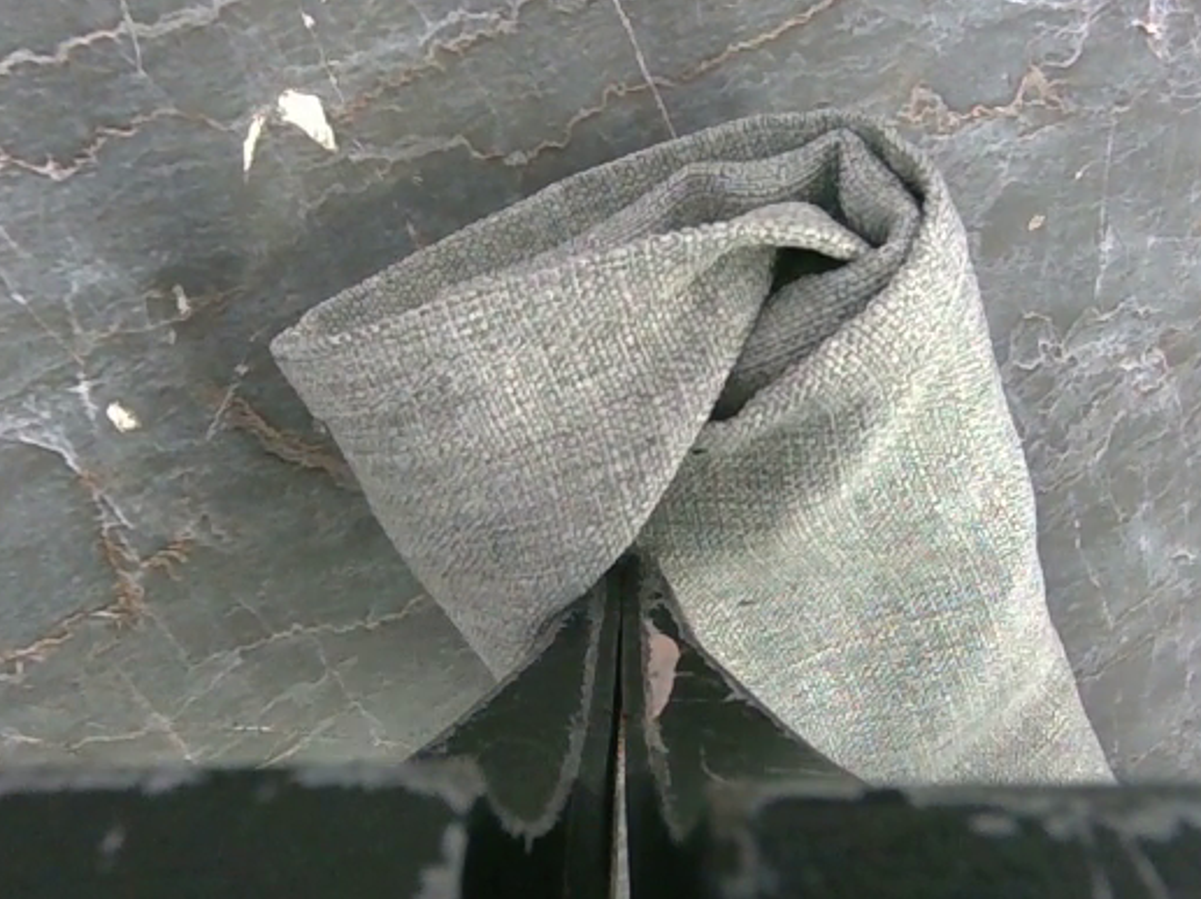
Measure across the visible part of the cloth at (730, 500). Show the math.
Physical size ≈ 8.8 cm
Opposite edges: (423, 584), (1010, 425)
Size in pixels = √((1010 - 423)² + (584 - 425)²) = 608 px
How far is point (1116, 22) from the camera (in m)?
0.168
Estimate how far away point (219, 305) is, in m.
0.121
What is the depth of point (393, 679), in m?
0.149
